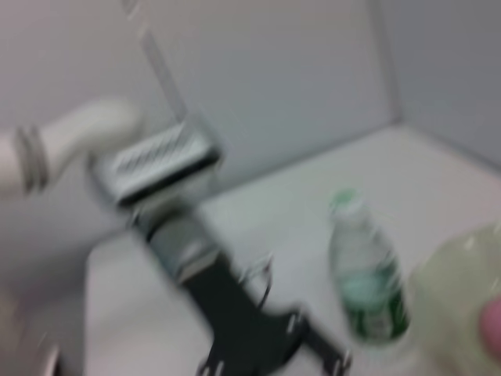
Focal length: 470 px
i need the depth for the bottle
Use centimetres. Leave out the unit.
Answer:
41
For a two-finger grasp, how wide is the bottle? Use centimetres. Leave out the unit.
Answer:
6
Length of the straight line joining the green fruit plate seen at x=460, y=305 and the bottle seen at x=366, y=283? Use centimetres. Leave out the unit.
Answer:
13
